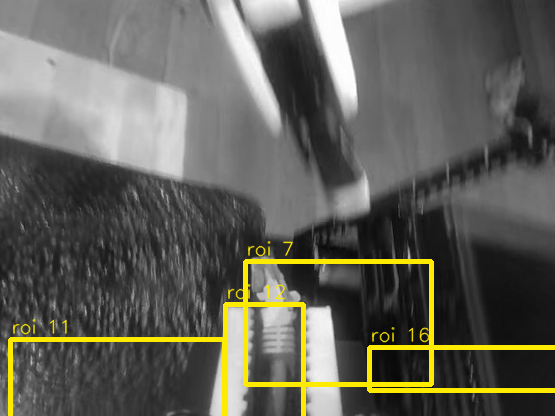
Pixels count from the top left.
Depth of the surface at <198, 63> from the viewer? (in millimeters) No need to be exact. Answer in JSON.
{"estimate_mm": 1899}
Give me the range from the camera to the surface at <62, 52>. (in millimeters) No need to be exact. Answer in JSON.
{"estimate_mm": 684}
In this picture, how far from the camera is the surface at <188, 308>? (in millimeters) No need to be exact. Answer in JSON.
{"estimate_mm": 560}
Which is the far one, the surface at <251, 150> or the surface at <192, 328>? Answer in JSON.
{"estimate": "surface at <251, 150>"}
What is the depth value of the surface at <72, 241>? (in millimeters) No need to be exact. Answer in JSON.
{"estimate_mm": 510}
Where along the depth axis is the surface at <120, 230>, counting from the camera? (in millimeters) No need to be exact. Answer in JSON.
{"estimate_mm": 542}
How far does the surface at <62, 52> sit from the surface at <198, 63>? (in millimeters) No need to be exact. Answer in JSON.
{"estimate_mm": 1255}
